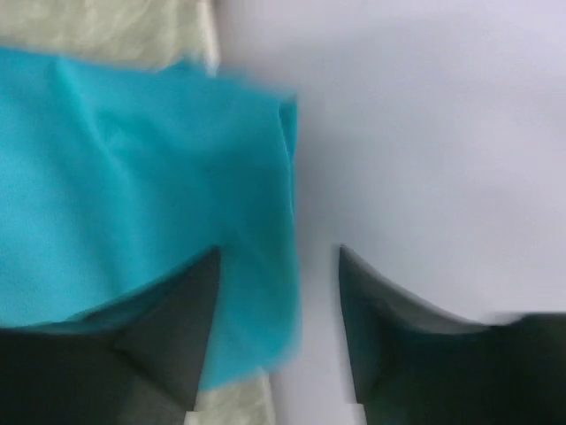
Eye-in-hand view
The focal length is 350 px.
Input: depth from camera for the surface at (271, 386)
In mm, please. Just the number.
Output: 283
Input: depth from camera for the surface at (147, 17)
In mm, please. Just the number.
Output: 180
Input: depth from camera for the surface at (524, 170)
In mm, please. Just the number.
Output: 131
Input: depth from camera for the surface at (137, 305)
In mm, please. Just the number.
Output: 84
